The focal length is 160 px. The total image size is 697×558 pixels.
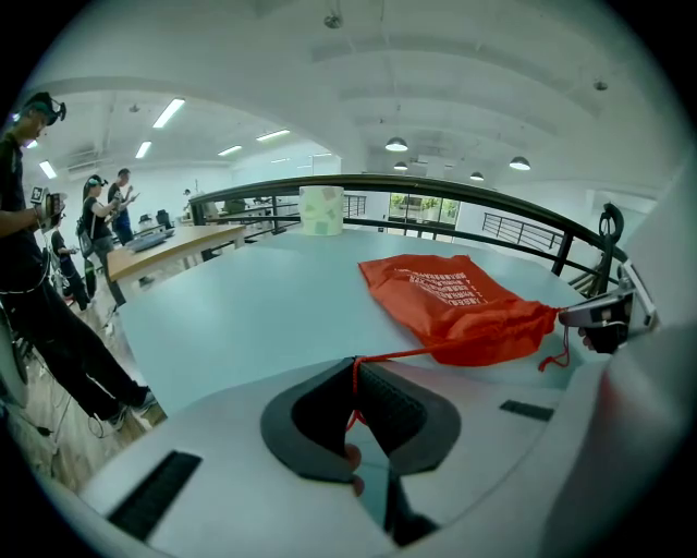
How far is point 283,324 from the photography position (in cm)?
19.3

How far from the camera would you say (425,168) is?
489.6cm

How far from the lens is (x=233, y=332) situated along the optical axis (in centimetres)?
17.0

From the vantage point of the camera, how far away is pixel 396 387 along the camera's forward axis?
0.068 metres

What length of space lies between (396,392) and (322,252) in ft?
1.328

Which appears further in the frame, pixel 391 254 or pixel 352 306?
pixel 391 254

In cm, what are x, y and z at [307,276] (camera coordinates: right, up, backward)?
(-8.3, 0.0, -31.2)

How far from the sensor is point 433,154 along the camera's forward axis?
4.284 m

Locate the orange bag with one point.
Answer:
[457, 305]

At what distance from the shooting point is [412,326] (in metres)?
0.180

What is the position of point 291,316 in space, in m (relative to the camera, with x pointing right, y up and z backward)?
(-0.078, -0.054, -0.207)

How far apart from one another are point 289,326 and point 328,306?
6.2cm

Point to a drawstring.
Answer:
(403, 353)

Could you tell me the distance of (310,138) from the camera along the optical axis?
9.240ft

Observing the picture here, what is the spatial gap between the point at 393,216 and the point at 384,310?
663.7 cm

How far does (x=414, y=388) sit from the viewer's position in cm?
6.6

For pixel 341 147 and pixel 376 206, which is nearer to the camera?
pixel 341 147

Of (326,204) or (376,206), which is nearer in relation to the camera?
(326,204)

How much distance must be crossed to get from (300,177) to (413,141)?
17.485 ft
